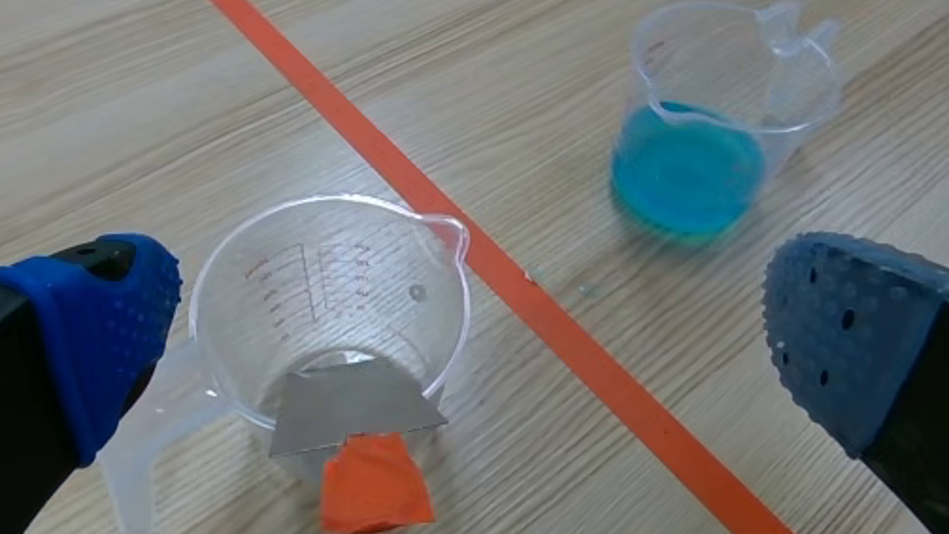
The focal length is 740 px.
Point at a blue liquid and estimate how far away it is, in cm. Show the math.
Location: (691, 178)
Opposite edges: (613, 156), (755, 194)
Size in the image = √((755 − 613)² + (194 − 156)²) = 147 px
Real size ≈ 7.0 cm
Depth = focal length × real size ÷ size in the image = 740 × 7.0 ÷ 147 = 35.2 cm
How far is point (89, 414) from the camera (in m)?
0.095
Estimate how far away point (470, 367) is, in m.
0.334
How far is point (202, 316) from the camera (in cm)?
24.9
